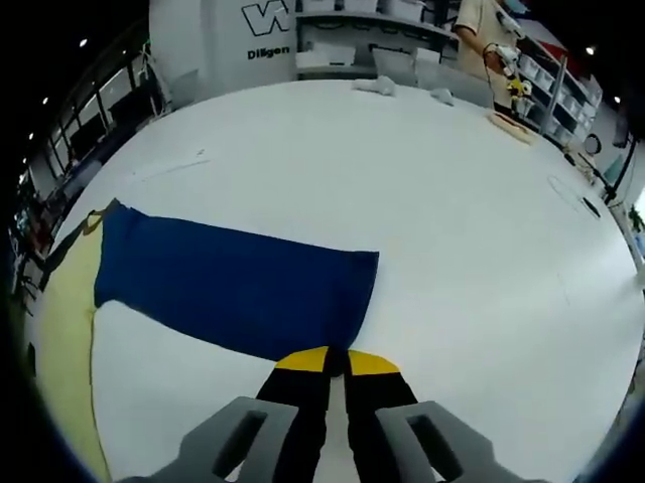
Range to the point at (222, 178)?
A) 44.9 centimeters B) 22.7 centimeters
B
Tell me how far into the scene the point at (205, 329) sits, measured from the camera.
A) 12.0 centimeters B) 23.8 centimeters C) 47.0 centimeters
A
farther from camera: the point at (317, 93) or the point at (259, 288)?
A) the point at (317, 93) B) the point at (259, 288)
A
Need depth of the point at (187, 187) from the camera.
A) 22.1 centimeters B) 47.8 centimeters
A
